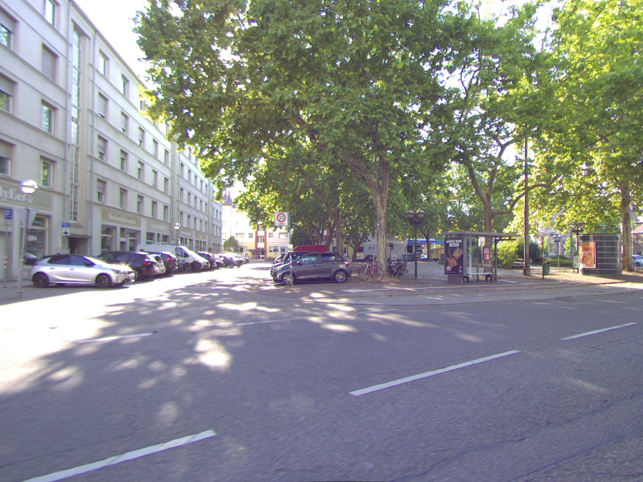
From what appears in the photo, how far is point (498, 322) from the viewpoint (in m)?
7.67

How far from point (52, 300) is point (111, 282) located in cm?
714

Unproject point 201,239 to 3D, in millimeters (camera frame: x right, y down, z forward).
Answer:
(-19666, -185, 66776)

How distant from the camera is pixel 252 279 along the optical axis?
21397mm

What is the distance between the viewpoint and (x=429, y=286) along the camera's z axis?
15.5 meters

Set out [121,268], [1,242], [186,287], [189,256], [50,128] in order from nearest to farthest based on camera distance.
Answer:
[186,287]
[121,268]
[1,242]
[50,128]
[189,256]

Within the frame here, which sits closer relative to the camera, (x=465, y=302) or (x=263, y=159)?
(x=465, y=302)

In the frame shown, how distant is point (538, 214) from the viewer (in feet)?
124

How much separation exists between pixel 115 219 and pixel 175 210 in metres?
17.6

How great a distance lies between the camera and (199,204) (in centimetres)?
6407

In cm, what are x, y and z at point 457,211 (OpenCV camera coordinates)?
(2534, -523, 7179)

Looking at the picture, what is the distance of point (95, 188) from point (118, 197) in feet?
16.1

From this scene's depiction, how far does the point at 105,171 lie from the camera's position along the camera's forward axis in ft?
102

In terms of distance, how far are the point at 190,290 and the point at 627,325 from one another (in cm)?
1269

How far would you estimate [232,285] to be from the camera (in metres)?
17.7

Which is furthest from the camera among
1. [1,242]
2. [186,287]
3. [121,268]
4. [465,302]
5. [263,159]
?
[263,159]

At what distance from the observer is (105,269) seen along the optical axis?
18.2 metres

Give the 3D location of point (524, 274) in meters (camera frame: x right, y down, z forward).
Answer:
(12.33, 1.94, 23.19)

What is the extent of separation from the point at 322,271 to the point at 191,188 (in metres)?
43.8

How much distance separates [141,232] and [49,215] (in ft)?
47.4

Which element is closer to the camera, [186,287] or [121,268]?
[186,287]

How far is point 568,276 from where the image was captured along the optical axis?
2159cm

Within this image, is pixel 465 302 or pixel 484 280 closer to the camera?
pixel 465 302
